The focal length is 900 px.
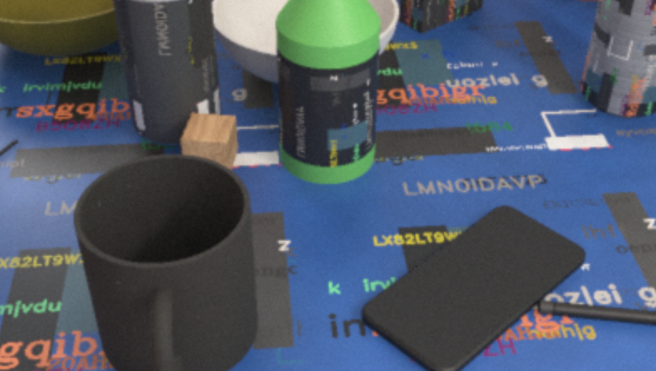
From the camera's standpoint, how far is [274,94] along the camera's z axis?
71.2 centimetres

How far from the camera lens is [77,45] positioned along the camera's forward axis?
714 millimetres

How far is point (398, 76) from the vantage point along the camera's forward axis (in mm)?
734

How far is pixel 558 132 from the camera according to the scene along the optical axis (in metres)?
0.673

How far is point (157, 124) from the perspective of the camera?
642 mm

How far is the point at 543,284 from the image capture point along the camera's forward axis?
538 millimetres
